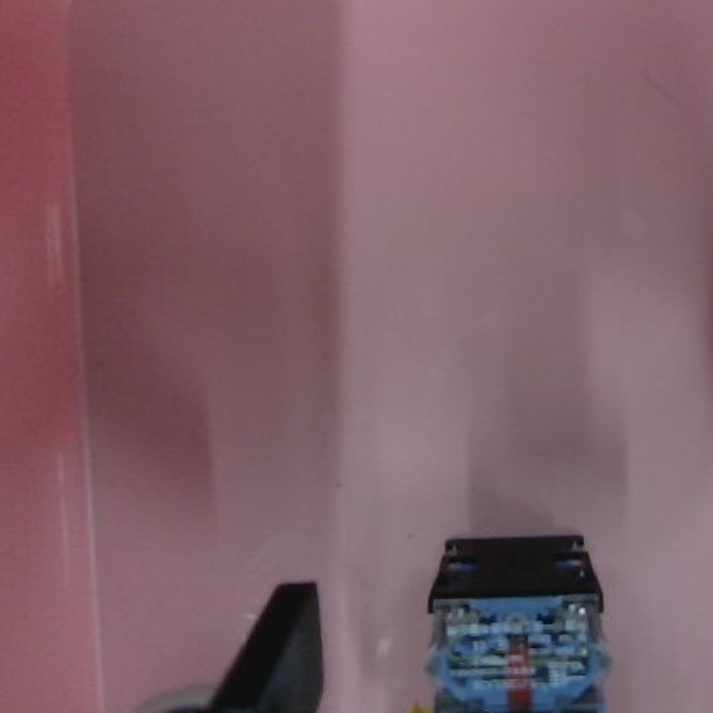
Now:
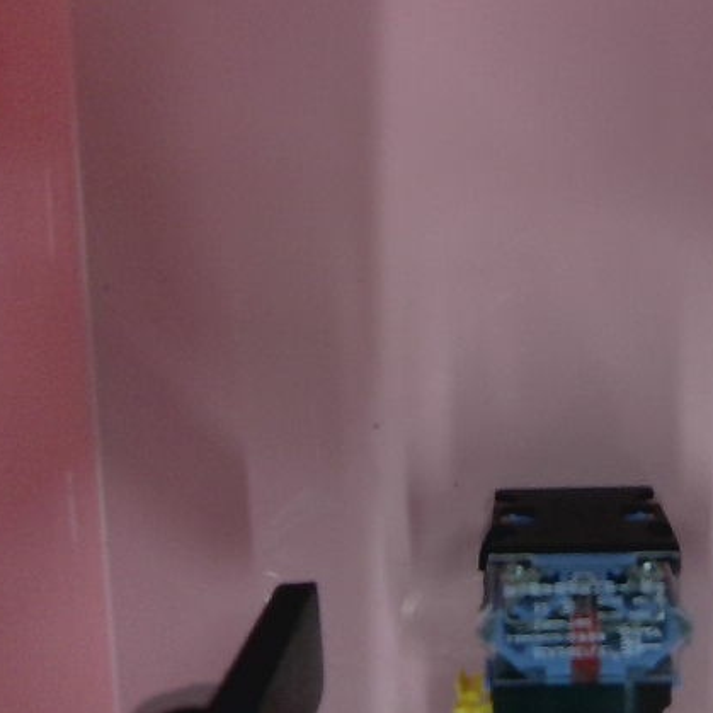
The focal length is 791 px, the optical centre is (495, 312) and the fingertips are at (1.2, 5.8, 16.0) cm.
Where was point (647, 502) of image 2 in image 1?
[576, 550]
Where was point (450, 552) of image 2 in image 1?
[404, 598]
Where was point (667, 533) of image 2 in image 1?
[592, 578]
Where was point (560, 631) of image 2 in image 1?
[496, 666]
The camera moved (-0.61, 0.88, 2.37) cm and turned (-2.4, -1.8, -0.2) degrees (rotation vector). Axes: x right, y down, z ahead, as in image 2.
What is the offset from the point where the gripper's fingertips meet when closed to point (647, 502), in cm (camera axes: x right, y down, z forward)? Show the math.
Same point in image 1: (576, 550)
Lens distortion: small
With the camera's turn undone = (576, 550) rotated by (2.4, 1.8, 0.2) degrees = (599, 515)
Disparity in x = 599 - 647 = -48 px
Pixels from centre = 599 - 495 = 104 px
Depth = (focal length * move right - pixels from centre * move ahead) / disparity = (791 * (-0.61) - 104 * 2.37) / (-48) = (-482.51 - 246.48) / (-48) = -728.99 / (-48) = 15.2 cm
Right of the camera = (x - centre x) * depth / focal length = (647 - 495) * 15.2 / 791 = 2.9 cm
Down from the camera = (y - centre y) * depth / focal length = (502 - 312) * 15.2 / 791 = 3.7 cm
From the fingertips = (right, down, depth) - fingertips = (2.9, 3.7, 15.2) - (1.2, 5.8, 16.0) = (1.7, -2.1, -0.8) cm
Would closing now pinch that exact spot? no
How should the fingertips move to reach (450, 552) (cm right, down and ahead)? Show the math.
Same point in image 1: (404, 598)
Lens distortion: small
With the camera's turn undone = (404, 598) rotated by (2.4, 1.8, 0.2) degrees = (429, 560)
Disparity in x = 429 - 450 = -21 px
Pixels from centre = 429 - 495 = -66 px
Depth = (focal length * move right - pixels from centre * move ahead) / disparity = (791 * (-0.61) - (-66) * 2.37) / (-21) = (-482.51 - (-156.42)) / (-21) = -326.09 / (-21) = 15.5 cm
Right of the camera = (x - centre x) * depth / focal length = (450 - 495) * 15.5 / 791 = -0.9 cm
Down from the camera = (y - centre y) * depth / focal length = (552 - 312) * 15.5 / 791 = 4.7 cm
From the fingertips = (right, down, depth) - fingertips = (-0.9, 4.7, 15.5) - (1.2, 5.8, 16.0) = (-2.1, -1.1, -0.5) cm
Would closing now pinch that exact spot? maybe
